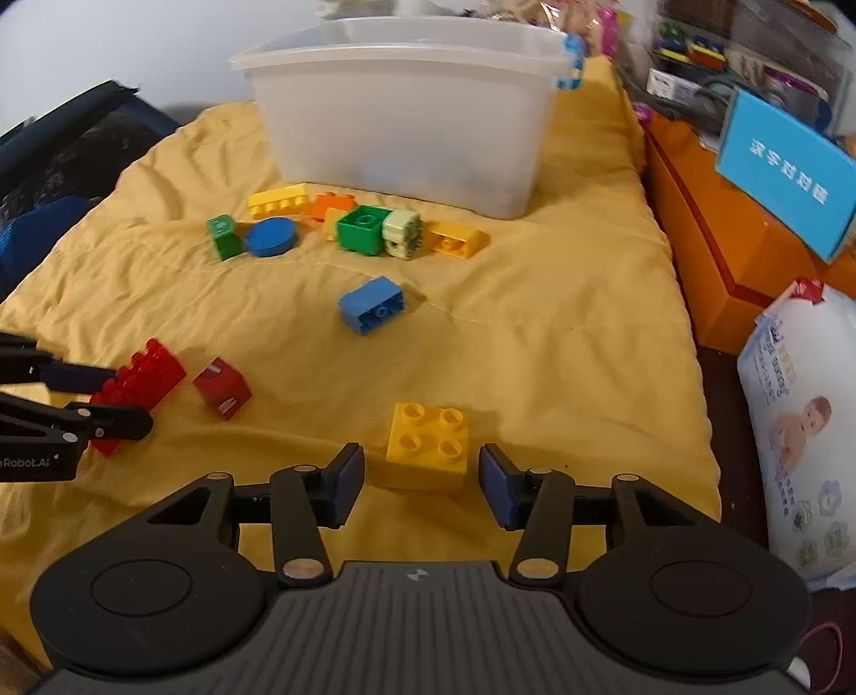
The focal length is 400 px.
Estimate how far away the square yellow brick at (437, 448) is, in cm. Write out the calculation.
True size ≈ 2.7 cm
Edges: (389, 443), (467, 452)
Size in the image = √((467 - 389)² + (452 - 443)²) = 79 px
Distance from the camera = focal length · true size / size in the image = 400 · 2.7 / 79 = 13.7 cm
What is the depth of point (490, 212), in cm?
29.1
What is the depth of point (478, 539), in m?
0.145
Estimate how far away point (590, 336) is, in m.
0.209
